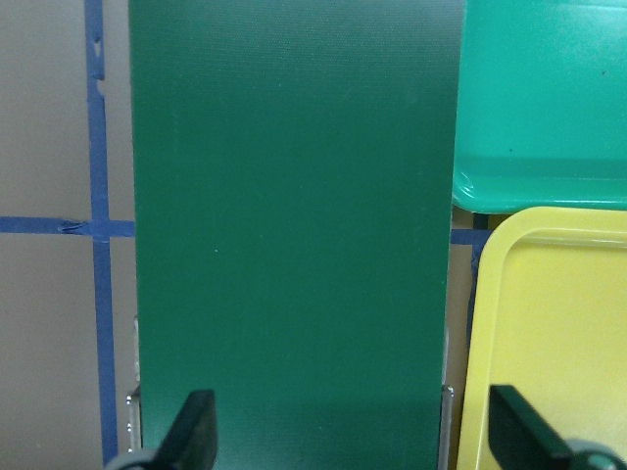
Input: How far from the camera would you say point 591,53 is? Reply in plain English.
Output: Estimated at 28 centimeters.
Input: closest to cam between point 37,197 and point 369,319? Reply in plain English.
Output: That's point 369,319.
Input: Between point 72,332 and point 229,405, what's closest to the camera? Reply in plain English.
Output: Point 229,405 is nearer the lens.
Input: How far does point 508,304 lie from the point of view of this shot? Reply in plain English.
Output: About 30 centimeters.
